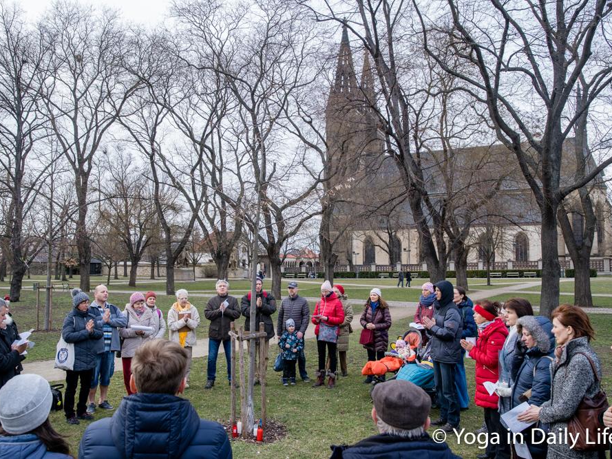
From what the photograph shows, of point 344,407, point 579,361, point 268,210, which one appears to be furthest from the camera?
point 268,210

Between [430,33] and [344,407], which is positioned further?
[430,33]

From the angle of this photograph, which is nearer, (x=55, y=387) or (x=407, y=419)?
(x=407, y=419)

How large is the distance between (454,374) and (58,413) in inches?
215

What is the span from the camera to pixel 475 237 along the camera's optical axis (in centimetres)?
2804

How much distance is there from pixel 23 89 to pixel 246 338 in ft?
68.5

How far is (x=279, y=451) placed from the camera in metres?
5.44

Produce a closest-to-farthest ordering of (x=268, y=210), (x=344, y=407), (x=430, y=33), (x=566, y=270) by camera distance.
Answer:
1. (x=344, y=407)
2. (x=268, y=210)
3. (x=430, y=33)
4. (x=566, y=270)

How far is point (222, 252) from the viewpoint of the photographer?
27391mm

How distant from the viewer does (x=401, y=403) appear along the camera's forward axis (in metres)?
2.34

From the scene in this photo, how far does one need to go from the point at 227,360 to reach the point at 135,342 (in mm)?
1699

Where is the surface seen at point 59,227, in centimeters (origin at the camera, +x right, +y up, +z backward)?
(-805, 7, -1574)

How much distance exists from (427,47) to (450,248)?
661 centimetres

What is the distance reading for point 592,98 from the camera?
12.2 m

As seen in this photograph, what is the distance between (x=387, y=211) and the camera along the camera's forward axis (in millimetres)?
15424

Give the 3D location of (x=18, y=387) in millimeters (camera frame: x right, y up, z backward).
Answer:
(-1438, -793, -2409)

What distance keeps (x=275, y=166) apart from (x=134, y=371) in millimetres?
8822

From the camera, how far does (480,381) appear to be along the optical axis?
5.41 metres

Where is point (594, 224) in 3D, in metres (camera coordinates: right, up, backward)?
(12.07, 0.20, -20.83)

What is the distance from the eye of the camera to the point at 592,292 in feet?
103

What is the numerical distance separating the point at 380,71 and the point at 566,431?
11.5 meters

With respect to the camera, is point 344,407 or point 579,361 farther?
point 344,407

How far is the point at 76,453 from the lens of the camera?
5.52 meters
